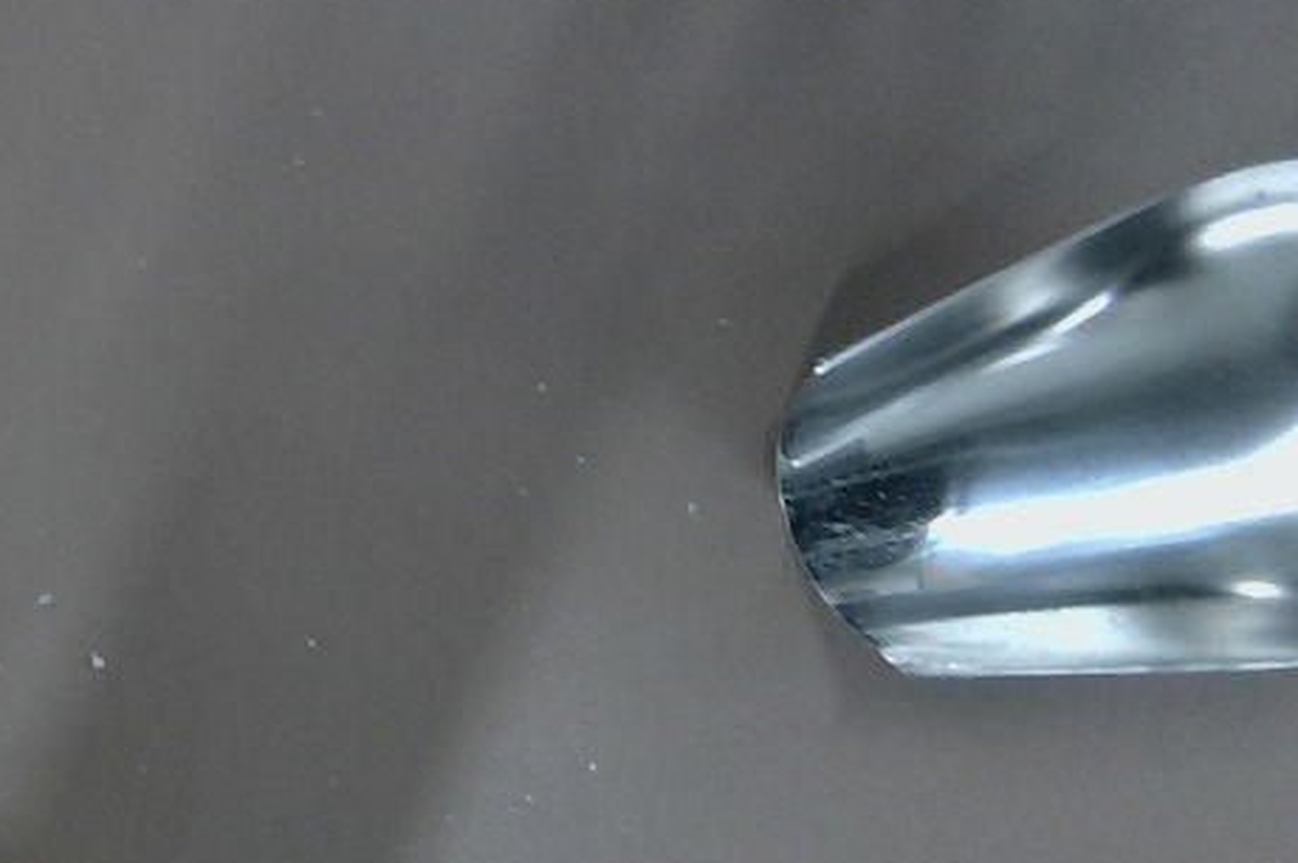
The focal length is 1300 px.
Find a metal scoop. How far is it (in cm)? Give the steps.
Pixel: (1093, 463)
Endpoints: (1070, 239), (1079, 671)
Span in the image = √((1079 − 1070)² + (671 − 239)²) = 432 px
True span ≈ 8.9 cm
Depth = focal length × true span ÷ span in the image = 1300 × 8.9 ÷ 432 = 26.8 cm
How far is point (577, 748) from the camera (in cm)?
30.1
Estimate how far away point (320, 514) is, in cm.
30.8
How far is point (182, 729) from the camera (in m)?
0.311
